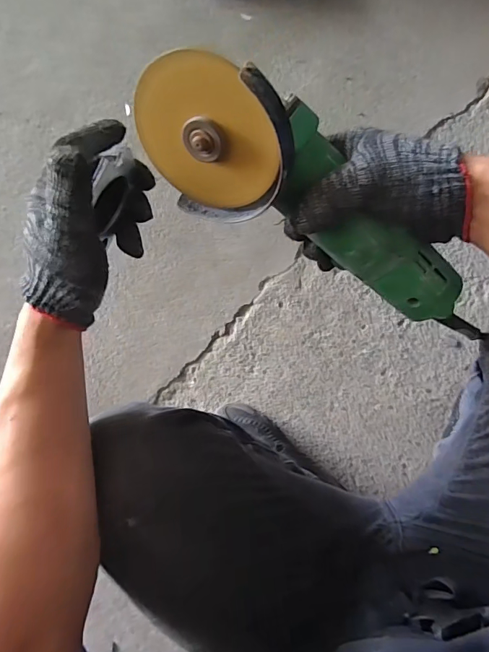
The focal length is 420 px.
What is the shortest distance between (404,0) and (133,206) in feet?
1.986

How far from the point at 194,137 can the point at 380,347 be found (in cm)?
52.8

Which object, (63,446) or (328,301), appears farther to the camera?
(328,301)

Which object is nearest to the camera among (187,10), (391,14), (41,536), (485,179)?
(485,179)

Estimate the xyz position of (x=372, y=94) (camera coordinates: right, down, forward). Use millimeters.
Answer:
(215, -389, 654)

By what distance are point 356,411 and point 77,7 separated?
2.919 feet

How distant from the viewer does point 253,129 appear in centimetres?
25.5

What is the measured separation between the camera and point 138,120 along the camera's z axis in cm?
27.9

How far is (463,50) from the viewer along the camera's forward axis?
61.3 cm

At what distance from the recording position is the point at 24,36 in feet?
2.562

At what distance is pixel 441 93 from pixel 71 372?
684mm

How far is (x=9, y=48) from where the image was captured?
0.788 metres

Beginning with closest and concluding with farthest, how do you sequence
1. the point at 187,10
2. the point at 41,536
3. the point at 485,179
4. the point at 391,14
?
the point at 485,179 → the point at 41,536 → the point at 391,14 → the point at 187,10

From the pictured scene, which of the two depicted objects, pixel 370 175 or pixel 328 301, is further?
pixel 328 301

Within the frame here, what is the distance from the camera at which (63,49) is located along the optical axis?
76.7cm

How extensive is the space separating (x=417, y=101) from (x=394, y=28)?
122mm

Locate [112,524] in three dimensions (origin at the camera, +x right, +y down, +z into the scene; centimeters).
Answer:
(-9.9, 14.9, 33.8)

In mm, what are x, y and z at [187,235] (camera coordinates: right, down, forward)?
(-101, -169, 755)

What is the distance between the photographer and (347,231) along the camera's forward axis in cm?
30.0

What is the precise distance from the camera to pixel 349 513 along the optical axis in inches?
18.36

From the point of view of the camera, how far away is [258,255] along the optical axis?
2.361 feet

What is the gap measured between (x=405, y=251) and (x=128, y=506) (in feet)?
0.940

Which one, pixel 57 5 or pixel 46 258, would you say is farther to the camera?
pixel 57 5
